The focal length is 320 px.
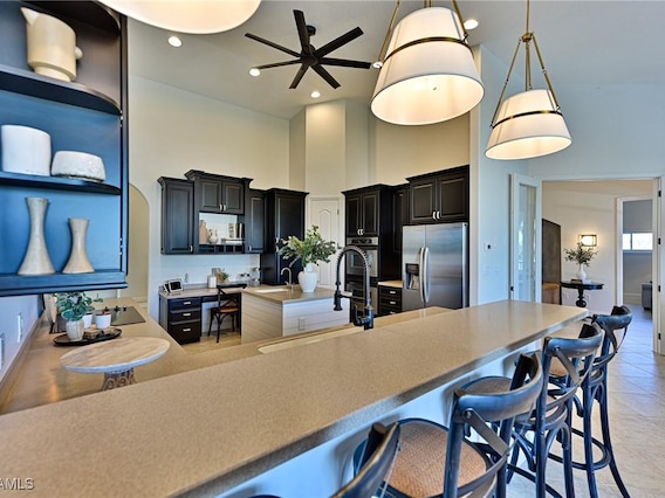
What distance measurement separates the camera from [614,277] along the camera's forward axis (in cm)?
710

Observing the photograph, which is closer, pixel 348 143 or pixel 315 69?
pixel 315 69

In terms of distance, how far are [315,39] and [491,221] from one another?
3170 mm

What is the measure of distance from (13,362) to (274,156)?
568 cm

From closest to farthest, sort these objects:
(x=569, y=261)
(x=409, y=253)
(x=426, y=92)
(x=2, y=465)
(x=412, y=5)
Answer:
(x=2, y=465) < (x=426, y=92) < (x=412, y=5) < (x=409, y=253) < (x=569, y=261)

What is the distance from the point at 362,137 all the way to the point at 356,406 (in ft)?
19.2

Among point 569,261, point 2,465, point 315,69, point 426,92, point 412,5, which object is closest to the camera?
point 2,465

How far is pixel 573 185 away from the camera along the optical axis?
7156mm

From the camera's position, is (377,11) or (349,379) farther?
(377,11)

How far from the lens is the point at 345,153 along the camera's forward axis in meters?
5.80

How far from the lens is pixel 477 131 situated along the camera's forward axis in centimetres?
378

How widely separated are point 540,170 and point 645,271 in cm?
666

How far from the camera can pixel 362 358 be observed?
1098mm

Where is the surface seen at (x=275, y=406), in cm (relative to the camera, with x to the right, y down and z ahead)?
(-14, 38, 76)

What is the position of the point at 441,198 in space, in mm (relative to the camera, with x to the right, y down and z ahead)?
(1453, -679, 4210)

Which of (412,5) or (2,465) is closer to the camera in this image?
(2,465)

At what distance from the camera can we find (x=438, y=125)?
5.12m

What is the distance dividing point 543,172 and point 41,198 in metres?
5.45

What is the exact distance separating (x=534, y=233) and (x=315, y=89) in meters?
4.17

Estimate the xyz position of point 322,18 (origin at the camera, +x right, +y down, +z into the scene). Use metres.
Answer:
(-0.11, -2.60, 3.54)

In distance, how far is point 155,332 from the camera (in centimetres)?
206

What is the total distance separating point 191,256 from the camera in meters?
5.42

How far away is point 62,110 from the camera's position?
2.88ft
